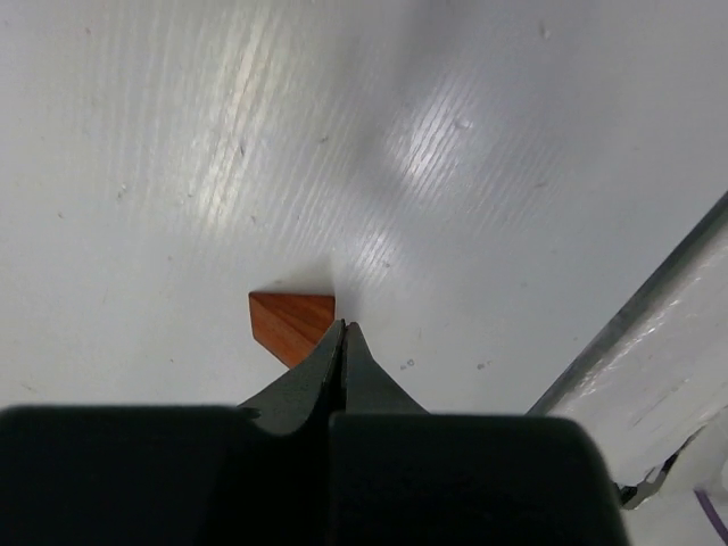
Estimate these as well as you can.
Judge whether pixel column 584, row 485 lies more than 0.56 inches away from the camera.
yes
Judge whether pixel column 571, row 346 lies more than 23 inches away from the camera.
no
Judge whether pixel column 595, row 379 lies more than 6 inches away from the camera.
yes
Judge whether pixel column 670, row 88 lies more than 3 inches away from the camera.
yes
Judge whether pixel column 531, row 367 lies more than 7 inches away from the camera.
yes
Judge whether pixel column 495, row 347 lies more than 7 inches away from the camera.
yes
